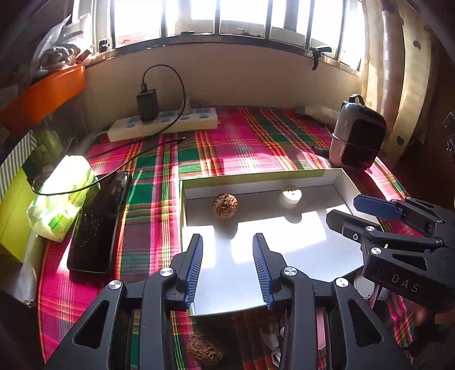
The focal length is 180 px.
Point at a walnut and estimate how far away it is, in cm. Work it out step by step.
Location: (224, 205)
Edges: (223, 219), (226, 193)
Apparent span = √((226 − 223)² + (219 − 193)²) = 26 px
Actual span ≈ 2.9 cm
Distance from the camera = focal length × actual span / apparent span = 180 × 2.9 / 26 = 20.1 cm
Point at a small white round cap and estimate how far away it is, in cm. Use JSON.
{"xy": [289, 195], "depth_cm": 21.1}
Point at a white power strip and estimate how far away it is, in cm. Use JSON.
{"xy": [161, 125], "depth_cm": 33.2}
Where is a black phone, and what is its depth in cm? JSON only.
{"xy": [99, 222], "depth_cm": 17.7}
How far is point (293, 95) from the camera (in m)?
0.47
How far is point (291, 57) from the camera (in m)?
0.38
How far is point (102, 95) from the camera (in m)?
0.34
